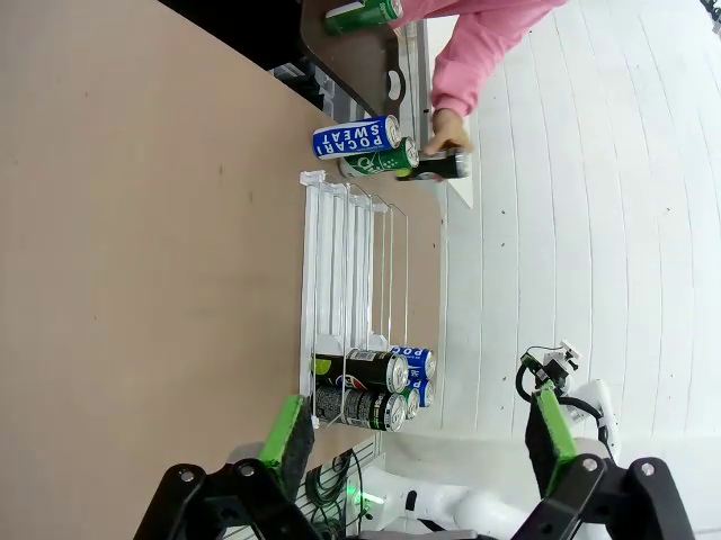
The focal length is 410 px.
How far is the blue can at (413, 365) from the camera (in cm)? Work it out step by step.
True size ≈ 5.5 cm
Edge pixels: (413, 348), (413, 379)
Size in pixels = 379 − 348 = 31 px
Depth = focal length × true size ÷ size in pixels = 410 × 5.5 ÷ 31 = 72.7 cm
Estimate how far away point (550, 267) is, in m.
1.897
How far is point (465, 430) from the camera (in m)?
2.017
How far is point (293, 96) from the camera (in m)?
0.568
